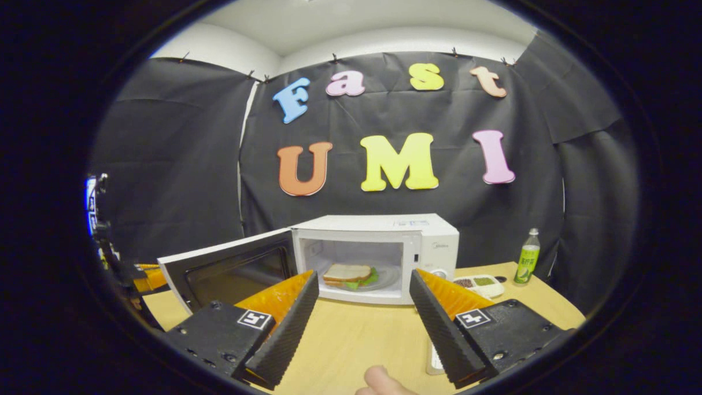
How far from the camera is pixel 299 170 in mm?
920

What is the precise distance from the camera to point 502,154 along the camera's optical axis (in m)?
0.628

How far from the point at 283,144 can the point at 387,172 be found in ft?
1.938

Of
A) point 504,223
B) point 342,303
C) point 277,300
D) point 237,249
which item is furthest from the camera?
point 504,223

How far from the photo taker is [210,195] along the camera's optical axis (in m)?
0.838

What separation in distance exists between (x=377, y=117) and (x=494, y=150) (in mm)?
610

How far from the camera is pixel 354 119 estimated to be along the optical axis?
2.892ft

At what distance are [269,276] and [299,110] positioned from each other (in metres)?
0.970

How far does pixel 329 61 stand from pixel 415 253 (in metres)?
1.335

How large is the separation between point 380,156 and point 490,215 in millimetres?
605

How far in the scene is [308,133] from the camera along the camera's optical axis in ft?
3.012

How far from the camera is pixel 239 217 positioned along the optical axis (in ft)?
3.112

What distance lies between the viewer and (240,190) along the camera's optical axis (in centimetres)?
97.9

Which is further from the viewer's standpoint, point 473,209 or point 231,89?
point 231,89

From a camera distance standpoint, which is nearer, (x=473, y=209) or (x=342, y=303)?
(x=342, y=303)

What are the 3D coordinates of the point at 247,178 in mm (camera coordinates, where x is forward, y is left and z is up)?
(979, 621, 131)

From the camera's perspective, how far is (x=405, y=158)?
2.634 feet

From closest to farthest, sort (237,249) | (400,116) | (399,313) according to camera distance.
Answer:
1. (237,249)
2. (399,313)
3. (400,116)

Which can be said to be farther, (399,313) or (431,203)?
(431,203)

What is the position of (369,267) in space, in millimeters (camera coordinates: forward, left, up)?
(555, -57, -255)

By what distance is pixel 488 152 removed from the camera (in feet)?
2.161

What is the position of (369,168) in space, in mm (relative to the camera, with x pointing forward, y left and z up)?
(840, -83, 151)

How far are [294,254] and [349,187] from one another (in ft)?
1.541
